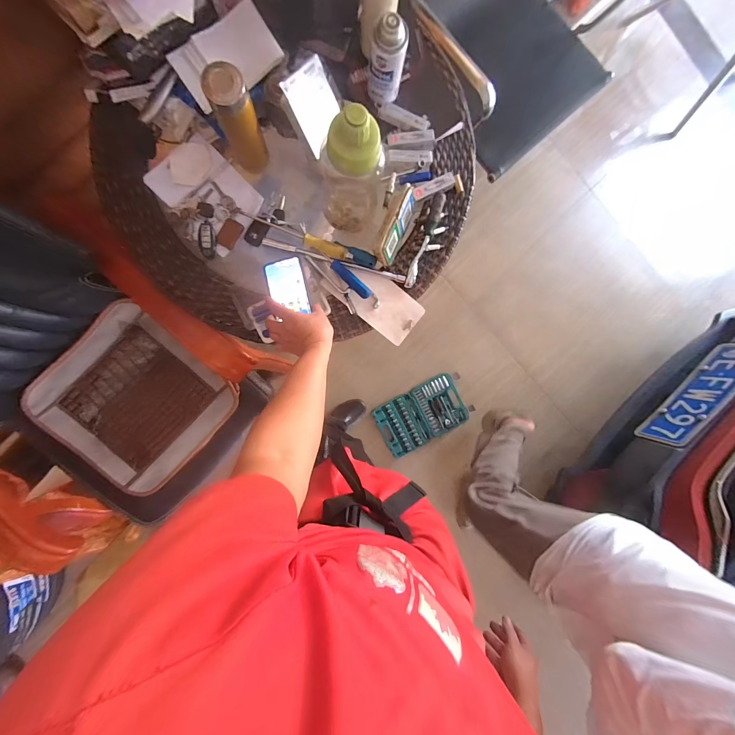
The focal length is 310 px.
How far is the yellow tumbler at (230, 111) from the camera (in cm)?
57.1
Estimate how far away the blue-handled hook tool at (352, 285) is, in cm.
68.6
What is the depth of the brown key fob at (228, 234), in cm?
67.9
